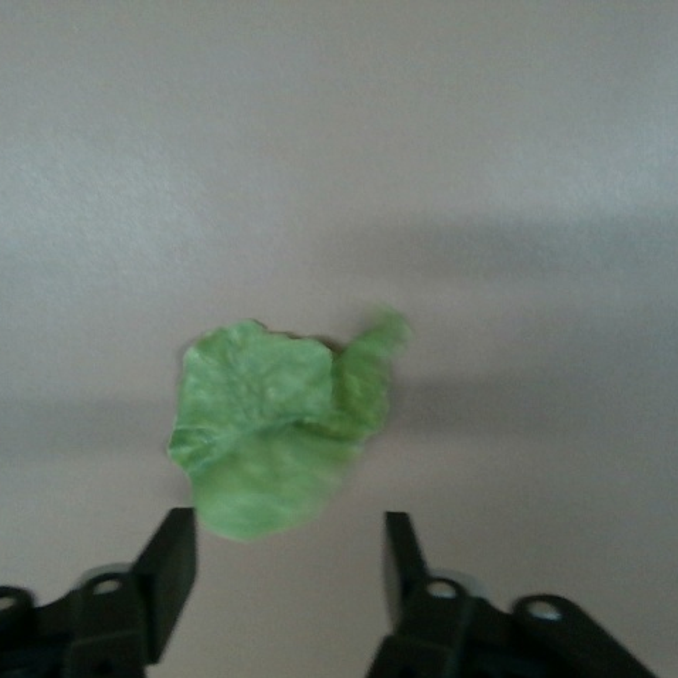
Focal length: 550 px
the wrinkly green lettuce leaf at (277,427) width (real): 11.5 centimeters.
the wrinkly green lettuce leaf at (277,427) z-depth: 30.0 centimeters.
